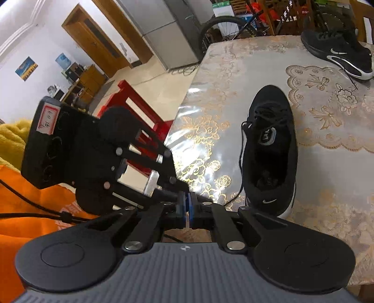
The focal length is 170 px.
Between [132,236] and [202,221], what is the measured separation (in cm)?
3.9

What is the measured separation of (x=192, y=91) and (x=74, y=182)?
0.483 metres

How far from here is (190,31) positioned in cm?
174.4

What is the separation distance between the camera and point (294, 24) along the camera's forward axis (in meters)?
0.973

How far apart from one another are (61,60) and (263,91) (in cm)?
404.7

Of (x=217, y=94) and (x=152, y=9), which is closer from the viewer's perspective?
(x=217, y=94)

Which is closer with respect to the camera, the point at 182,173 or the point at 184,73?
the point at 182,173

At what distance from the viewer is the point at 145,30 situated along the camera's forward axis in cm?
172.4

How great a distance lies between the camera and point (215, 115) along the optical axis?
1.507ft

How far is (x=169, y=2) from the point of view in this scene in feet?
4.549

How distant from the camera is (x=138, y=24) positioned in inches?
65.14

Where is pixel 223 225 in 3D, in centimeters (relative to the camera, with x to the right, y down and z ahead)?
(1.6, 3.1, 6.8)

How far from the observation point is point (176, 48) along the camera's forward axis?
6.222 ft

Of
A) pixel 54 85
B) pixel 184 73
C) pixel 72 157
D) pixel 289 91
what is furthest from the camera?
pixel 54 85

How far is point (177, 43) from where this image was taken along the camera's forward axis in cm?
183.0

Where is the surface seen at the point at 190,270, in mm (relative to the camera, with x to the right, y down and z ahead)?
(1, 36, 44)

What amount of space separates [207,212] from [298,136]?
1.087ft
